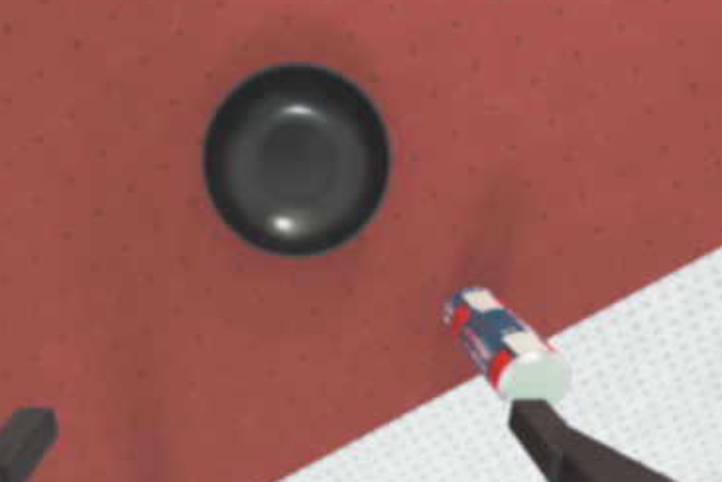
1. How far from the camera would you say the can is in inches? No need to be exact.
Somewhere near 14 in.
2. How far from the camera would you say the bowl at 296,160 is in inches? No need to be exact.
Somewhere near 16 in.
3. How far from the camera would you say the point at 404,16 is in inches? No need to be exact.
Somewhere near 15 in.
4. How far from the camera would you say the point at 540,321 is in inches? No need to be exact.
Somewhere near 18 in.
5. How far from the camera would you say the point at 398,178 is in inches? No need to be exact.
Somewhere near 16 in.
